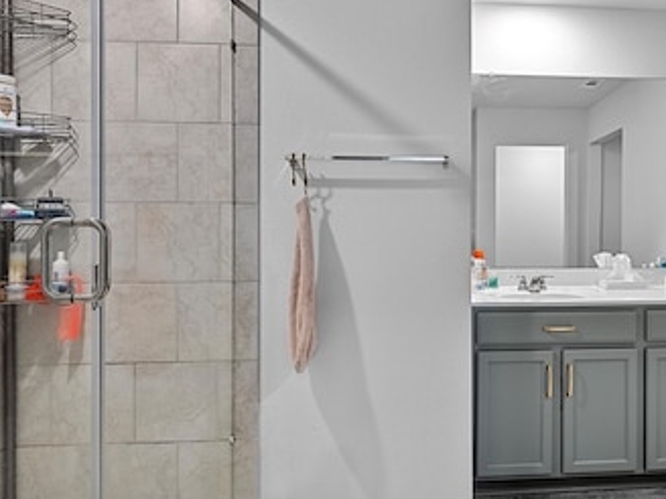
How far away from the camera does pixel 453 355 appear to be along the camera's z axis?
234cm

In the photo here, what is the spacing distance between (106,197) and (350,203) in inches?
38.1

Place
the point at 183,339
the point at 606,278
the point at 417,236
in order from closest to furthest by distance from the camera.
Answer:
1. the point at 183,339
2. the point at 417,236
3. the point at 606,278

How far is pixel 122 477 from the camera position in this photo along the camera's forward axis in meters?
1.71

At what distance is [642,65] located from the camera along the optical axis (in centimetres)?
298

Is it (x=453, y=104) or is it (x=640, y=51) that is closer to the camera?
(x=453, y=104)

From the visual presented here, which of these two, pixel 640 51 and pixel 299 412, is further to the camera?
pixel 640 51

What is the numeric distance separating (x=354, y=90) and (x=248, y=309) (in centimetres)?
92

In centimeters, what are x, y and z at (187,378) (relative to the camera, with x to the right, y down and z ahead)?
(-43, 40, 201)

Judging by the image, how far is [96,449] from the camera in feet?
5.29

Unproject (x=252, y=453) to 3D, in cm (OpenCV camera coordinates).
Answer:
(-28, 77, 239)

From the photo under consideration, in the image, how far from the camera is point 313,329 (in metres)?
2.31

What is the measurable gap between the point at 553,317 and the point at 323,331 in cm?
97

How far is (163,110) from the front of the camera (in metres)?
1.84

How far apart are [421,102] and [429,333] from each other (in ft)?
2.94

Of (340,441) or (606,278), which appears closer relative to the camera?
(340,441)

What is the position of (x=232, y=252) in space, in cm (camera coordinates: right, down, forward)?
(-34, 1, 227)

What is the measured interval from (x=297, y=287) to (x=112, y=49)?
101 centimetres

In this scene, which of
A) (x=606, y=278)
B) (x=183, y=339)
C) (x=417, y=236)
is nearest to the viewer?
(x=183, y=339)

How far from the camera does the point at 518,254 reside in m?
3.02

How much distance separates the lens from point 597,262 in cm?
299

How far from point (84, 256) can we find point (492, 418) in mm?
1731

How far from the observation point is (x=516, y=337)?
2504 mm
